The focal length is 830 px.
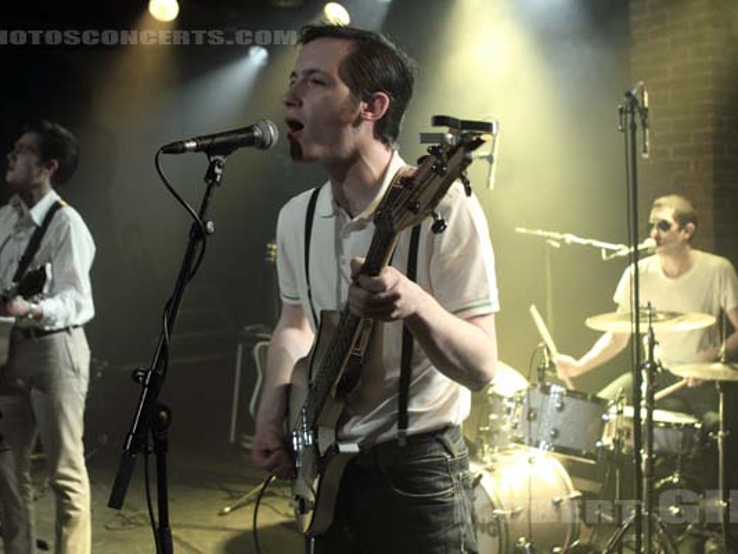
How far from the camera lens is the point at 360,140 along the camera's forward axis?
2.08m

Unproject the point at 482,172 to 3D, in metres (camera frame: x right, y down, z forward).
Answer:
(0.83, -0.76, 6.12)

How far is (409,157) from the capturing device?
649 cm

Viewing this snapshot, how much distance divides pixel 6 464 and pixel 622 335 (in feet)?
11.6

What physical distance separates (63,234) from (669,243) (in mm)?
3448

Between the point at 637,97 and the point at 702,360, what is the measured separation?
1910 mm

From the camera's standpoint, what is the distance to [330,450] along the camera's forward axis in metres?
1.95

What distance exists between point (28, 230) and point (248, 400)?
3.67 meters

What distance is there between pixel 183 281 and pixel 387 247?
0.69 metres

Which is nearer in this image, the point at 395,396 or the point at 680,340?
the point at 395,396

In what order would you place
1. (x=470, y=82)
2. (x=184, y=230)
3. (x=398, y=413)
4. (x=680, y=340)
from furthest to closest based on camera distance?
(x=184, y=230), (x=470, y=82), (x=680, y=340), (x=398, y=413)

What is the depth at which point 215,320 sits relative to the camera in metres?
7.71

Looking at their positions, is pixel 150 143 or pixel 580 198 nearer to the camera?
pixel 580 198

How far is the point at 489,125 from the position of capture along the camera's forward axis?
4.99 feet

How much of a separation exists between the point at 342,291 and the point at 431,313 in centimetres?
45

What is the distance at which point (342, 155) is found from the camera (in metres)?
2.07

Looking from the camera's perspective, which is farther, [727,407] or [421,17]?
[421,17]

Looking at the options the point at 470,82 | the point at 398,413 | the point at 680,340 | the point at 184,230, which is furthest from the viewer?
the point at 184,230

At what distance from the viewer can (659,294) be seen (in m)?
5.08

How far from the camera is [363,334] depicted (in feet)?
6.22

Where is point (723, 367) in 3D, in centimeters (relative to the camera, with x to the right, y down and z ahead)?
(176, 45, 417)

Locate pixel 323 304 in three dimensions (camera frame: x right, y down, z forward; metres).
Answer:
(-0.12, 0.07, 2.15)

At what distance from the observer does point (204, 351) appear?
7.67 metres
